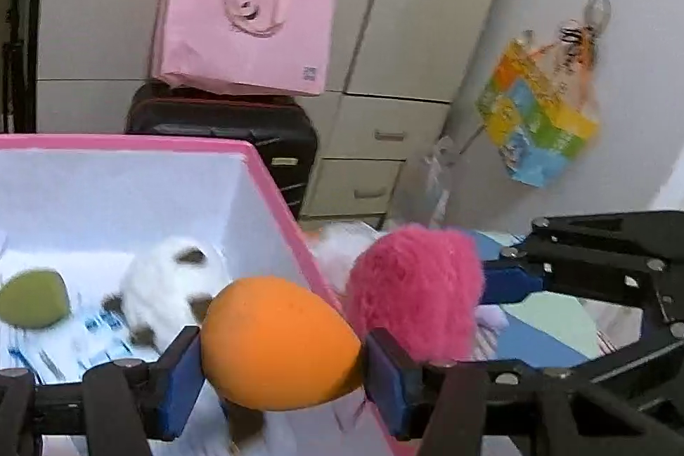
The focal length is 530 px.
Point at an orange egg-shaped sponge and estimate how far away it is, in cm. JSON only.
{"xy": [280, 342], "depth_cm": 13.9}
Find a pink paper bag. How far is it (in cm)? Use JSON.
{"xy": [251, 24], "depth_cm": 91.4}
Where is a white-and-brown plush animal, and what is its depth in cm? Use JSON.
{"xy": [166, 287], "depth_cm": 31.5}
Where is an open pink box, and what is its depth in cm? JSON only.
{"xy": [106, 146], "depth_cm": 35.1}
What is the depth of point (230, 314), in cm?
14.6
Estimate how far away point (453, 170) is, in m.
1.38
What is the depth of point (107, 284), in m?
0.39
